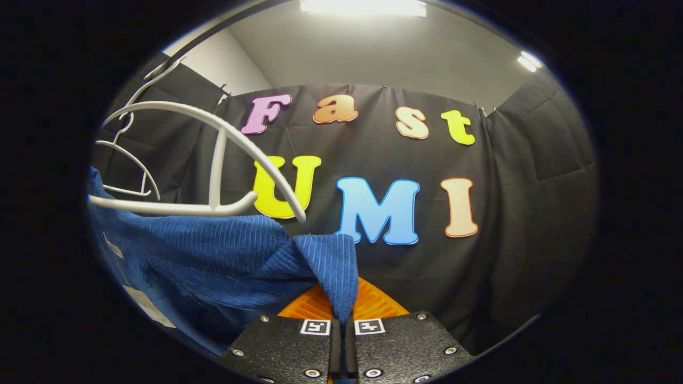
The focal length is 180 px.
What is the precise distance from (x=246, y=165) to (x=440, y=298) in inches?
43.03

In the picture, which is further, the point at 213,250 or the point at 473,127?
the point at 473,127

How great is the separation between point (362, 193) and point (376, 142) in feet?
0.89

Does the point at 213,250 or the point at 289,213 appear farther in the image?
the point at 289,213

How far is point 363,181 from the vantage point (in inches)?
26.02

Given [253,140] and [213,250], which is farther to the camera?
[253,140]

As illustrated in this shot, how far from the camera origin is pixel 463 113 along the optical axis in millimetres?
705

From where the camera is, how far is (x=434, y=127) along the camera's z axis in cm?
70.0

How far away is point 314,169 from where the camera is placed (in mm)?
691

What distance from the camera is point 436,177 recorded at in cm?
63.8

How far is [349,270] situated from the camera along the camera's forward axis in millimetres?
111

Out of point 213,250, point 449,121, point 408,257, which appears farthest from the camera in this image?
point 449,121

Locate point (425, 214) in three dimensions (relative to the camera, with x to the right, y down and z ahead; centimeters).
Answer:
(32.0, 8.1, 60.4)

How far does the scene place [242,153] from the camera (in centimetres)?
72.4

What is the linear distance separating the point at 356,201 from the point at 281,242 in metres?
0.51

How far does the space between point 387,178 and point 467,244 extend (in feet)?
1.54

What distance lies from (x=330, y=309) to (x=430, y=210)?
626 millimetres

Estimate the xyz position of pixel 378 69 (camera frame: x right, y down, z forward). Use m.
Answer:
(0.476, -1.914, 1.633)

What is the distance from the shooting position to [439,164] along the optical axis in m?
0.65

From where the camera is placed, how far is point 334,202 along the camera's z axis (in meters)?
0.65

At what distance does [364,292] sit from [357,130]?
0.74 m

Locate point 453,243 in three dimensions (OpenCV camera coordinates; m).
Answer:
(0.440, 0.214, 0.553)

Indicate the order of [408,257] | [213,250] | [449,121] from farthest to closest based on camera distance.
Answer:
[449,121] → [408,257] → [213,250]
